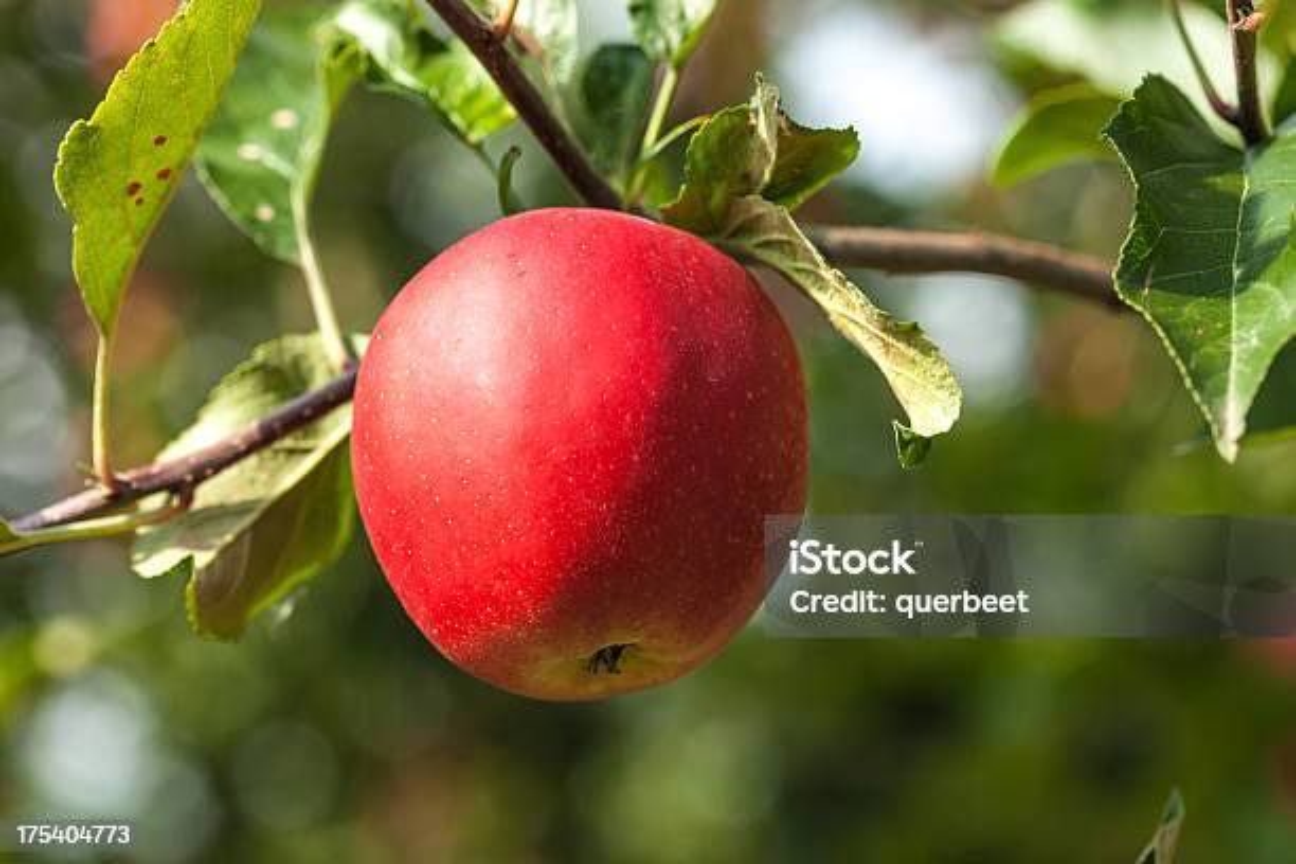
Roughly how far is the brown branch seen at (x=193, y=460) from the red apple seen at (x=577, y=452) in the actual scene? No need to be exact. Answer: 9 cm
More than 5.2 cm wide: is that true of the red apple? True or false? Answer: true
